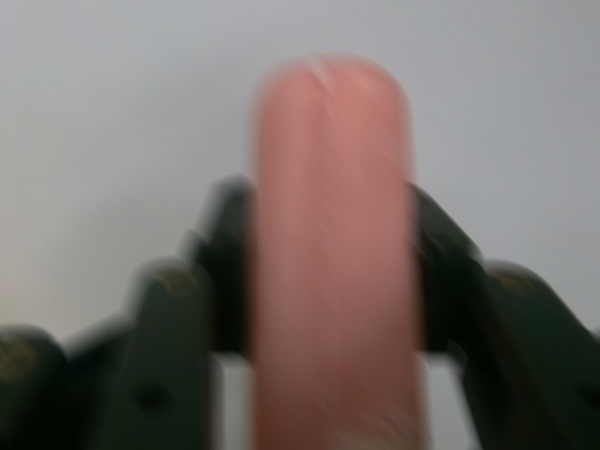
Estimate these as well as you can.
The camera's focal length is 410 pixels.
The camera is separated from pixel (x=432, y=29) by 22 centimeters.
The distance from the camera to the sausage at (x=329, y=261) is 8 centimeters.
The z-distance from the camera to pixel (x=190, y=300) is 7 centimeters.
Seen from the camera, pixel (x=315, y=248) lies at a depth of 8 centimeters.
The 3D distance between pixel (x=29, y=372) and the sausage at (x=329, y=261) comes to 5 centimeters.
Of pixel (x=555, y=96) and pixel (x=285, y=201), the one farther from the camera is pixel (x=555, y=96).
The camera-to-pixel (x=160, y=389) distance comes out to 5 centimeters.
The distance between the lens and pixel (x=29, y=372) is 6 centimeters.
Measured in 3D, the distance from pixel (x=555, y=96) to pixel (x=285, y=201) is 19 centimeters.
